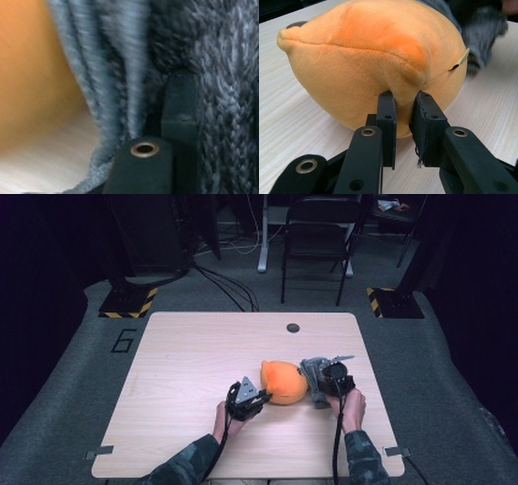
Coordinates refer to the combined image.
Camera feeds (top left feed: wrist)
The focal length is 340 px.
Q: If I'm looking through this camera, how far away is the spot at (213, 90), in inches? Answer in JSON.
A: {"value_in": 3.4}
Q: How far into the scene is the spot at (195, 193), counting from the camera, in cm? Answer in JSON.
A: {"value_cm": 7.4}
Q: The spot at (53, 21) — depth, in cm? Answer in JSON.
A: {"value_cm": 9.3}
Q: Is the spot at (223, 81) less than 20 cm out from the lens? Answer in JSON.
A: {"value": true}
